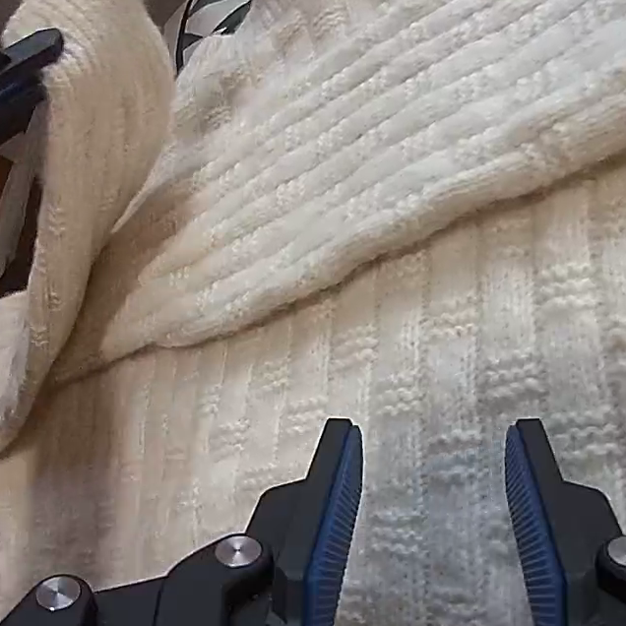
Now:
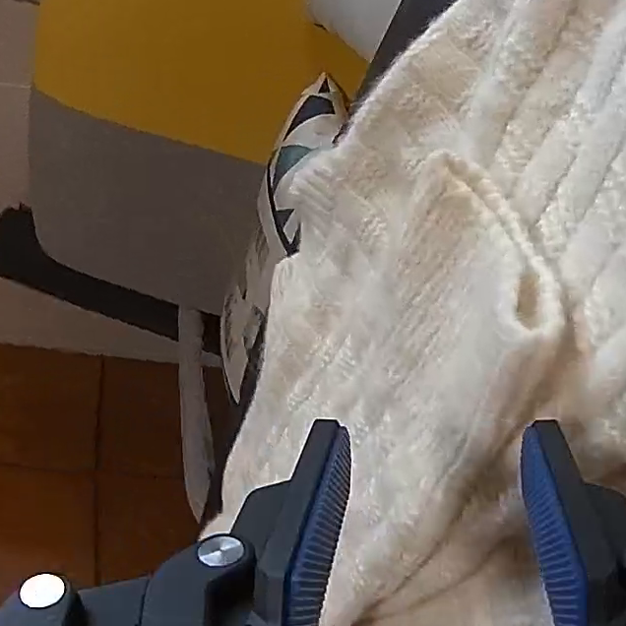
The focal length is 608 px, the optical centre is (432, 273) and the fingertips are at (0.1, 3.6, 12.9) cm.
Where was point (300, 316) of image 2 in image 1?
[215, 81]
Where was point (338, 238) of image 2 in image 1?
[288, 22]
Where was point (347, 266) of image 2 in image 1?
[287, 46]
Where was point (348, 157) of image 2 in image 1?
out of view
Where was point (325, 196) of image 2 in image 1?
out of view
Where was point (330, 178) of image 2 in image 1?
out of view
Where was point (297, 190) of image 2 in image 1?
out of view
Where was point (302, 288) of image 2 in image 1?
[227, 58]
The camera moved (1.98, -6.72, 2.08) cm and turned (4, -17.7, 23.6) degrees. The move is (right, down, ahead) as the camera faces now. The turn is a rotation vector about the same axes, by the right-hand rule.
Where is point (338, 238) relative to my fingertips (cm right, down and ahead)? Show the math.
Same point in image 1: (288, 22)
Lens distortion: too large to triangulate
Depth by eye ≈ 27.7 cm
Right of the camera = (x - centre x) × depth / focal length = (338 - 432) × 27.7 / 608 = -4.3 cm
Down from the camera = (y - centre y) × depth / focal length = (238 - 273) × 27.7 / 608 = -1.6 cm
Offset = (right, down, depth) - fingertips = (-4.3, -1.6, 27.7) - (0.1, 3.6, 12.9) = (-4.4, -5.2, 14.8) cm
Between the fingers? no
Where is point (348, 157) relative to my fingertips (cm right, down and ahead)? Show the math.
Same point in image 1: out of view, so can't triangulate
Depth by eye ≈ 25.6 cm
Right of the camera = (x - centre x) × depth / focal length = (348 - 432) × 25.6 / 608 = -3.5 cm
Down from the camera = (y - centre y) × depth / focal length = (157 - 273) × 25.6 / 608 = -4.9 cm
Offset = (right, down, depth) - fingertips = (-3.5, -4.9, 25.6) - (0.1, 3.6, 12.9) = (-3.6, -8.5, 12.7) cm
Between the fingers? no
